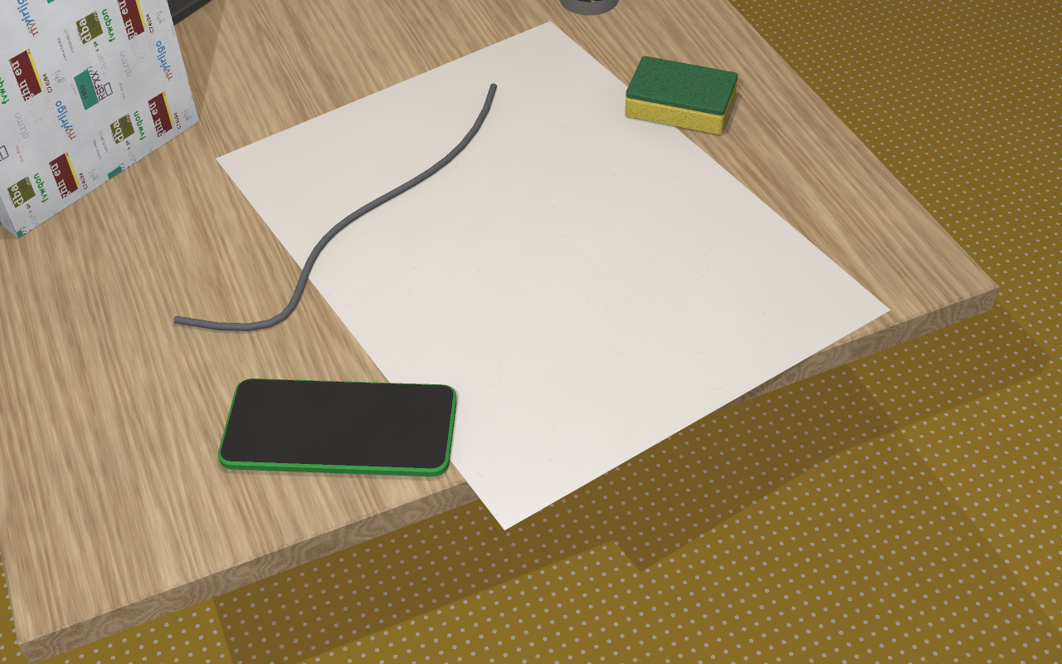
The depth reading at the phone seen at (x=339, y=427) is 904 millimeters.
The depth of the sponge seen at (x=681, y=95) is 1110 millimeters.
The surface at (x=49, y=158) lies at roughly 1035 millimeters from the camera.
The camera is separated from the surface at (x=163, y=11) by 1054 millimeters.
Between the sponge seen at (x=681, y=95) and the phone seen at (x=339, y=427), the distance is 427 millimeters.
